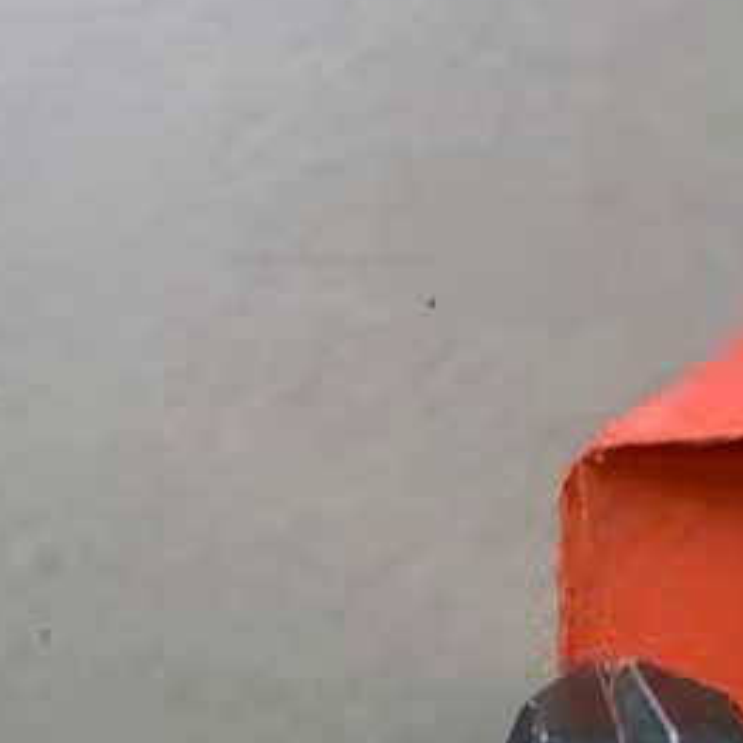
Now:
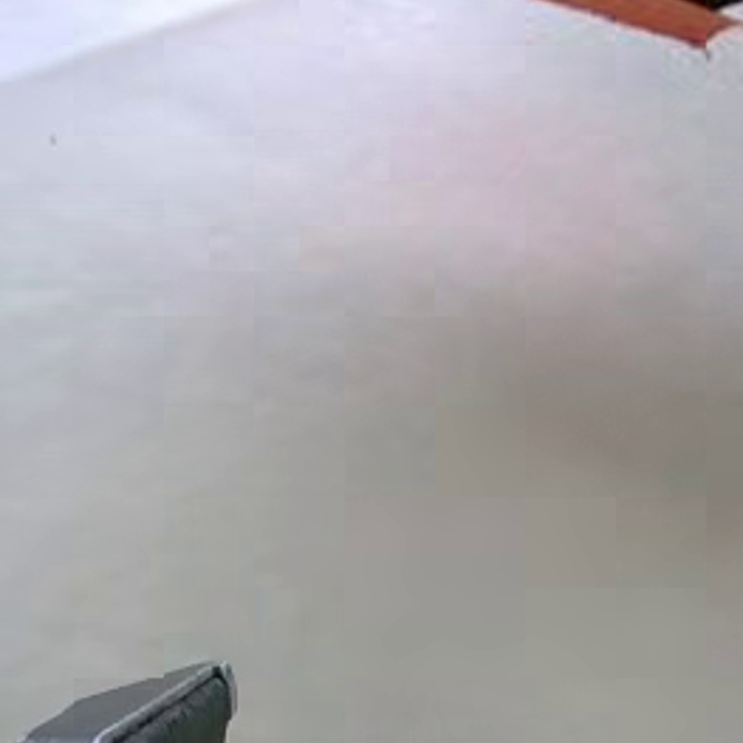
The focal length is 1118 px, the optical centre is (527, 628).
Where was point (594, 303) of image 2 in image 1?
out of view
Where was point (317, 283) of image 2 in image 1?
out of view
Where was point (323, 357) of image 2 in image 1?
out of view
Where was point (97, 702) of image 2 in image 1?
on the gripper
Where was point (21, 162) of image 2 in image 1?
out of view
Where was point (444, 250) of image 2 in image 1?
out of view
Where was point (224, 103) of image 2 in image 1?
out of view
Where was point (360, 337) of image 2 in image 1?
out of view
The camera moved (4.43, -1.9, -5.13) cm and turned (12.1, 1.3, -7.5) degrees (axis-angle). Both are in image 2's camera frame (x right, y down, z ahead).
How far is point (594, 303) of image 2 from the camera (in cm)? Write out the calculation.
In image 1: out of view, so can't triangulate
Depth by eye ≈ 24.3 cm
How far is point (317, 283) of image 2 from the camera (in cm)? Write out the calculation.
In image 1: out of view, so can't triangulate
Depth by eye ≈ 23.2 cm
